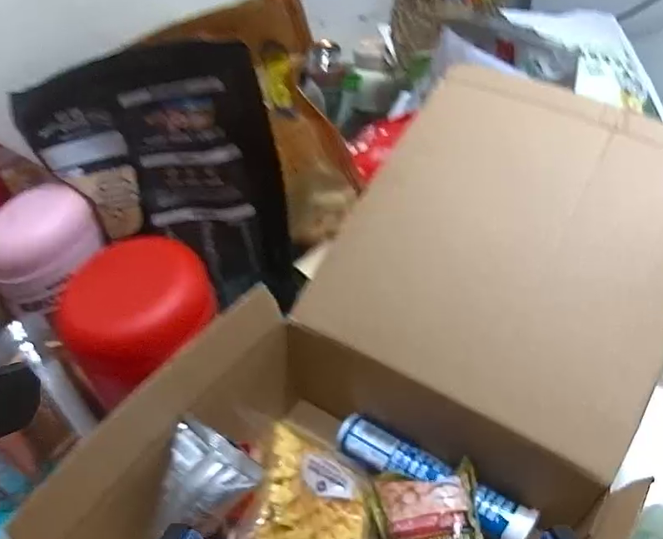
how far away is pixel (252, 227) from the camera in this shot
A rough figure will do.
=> 16 inches
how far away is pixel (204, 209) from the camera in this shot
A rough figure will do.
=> 15 inches
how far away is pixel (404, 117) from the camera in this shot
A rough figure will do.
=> 21 inches
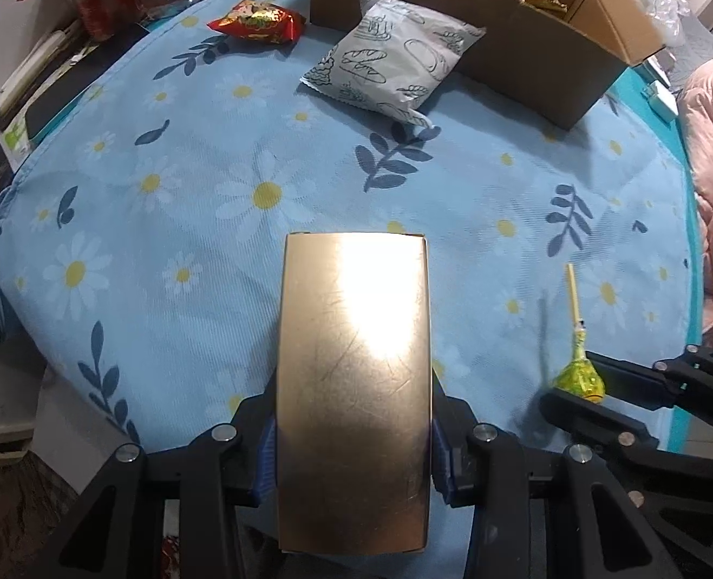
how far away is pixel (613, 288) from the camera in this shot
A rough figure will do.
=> 7 inches
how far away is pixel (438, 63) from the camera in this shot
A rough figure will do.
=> 6 inches
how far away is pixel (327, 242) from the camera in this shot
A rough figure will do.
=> 4 inches
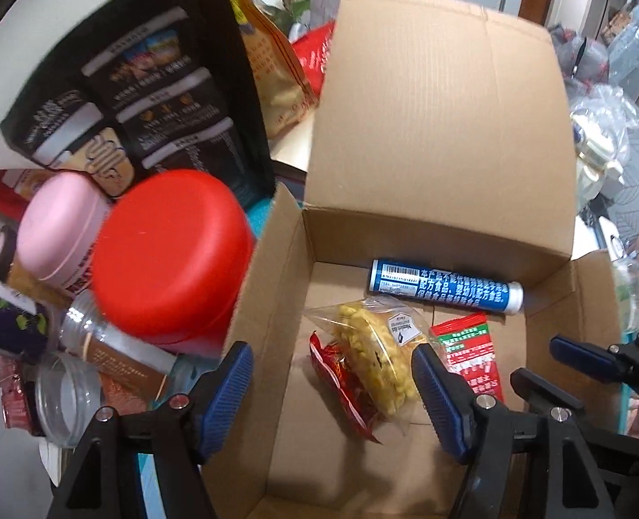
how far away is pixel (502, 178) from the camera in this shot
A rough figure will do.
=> 7 inches
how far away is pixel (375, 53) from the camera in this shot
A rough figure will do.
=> 7 inches
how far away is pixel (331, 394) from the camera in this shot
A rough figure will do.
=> 8 inches
